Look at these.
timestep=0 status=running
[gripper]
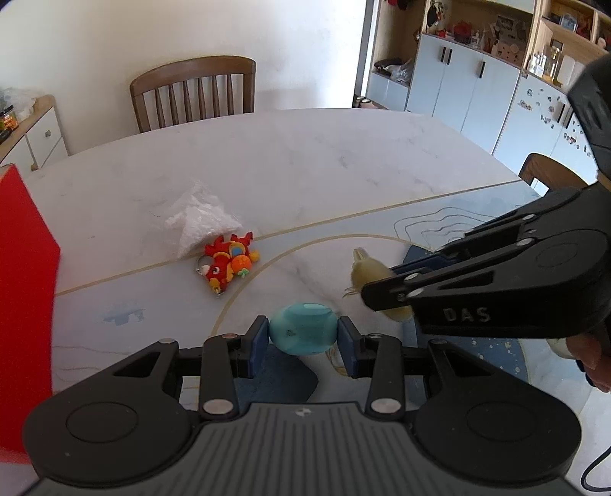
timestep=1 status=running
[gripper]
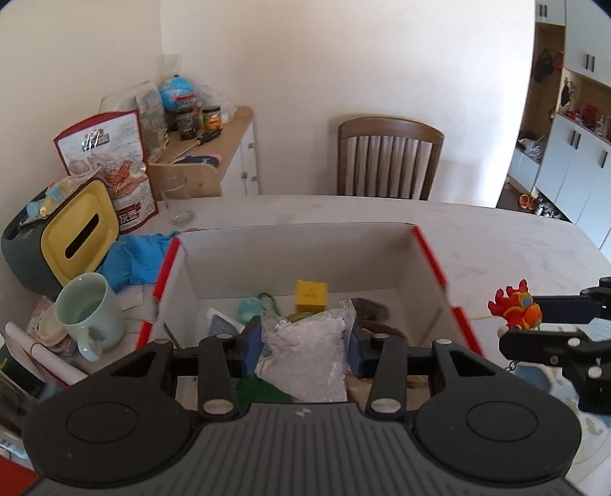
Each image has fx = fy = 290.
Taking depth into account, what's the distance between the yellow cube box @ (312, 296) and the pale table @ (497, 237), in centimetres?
That's roughly 43.5 centimeters.
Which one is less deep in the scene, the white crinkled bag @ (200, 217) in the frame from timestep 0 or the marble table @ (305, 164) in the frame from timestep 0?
The white crinkled bag is closest.
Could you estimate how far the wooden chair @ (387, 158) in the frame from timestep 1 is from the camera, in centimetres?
The depth is 111.0 centimeters.
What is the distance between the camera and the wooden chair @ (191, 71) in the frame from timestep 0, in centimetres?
The wooden chair @ (191, 71) in the frame from timestep 0 sits about 77.9 centimeters away.
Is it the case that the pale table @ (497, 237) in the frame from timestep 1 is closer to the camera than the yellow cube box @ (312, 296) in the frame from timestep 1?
no
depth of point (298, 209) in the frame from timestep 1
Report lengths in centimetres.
Roughly 53.0 centimeters from the viewpoint.
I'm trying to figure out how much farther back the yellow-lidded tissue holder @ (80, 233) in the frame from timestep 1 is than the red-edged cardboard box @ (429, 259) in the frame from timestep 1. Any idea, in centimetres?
It's 6.2 centimeters farther away.
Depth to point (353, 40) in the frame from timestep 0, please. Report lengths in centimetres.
Close to 98.7 centimeters.
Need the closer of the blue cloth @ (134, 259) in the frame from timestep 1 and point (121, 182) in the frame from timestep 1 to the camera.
It looks like the blue cloth @ (134, 259) in the frame from timestep 1 is nearer.
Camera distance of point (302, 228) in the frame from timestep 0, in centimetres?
Its depth is about 25.5 centimeters.
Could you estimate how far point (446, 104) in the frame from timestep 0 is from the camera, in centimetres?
Close to 186.0 centimeters.
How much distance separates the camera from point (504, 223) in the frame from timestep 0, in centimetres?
14.3 centimeters or so.
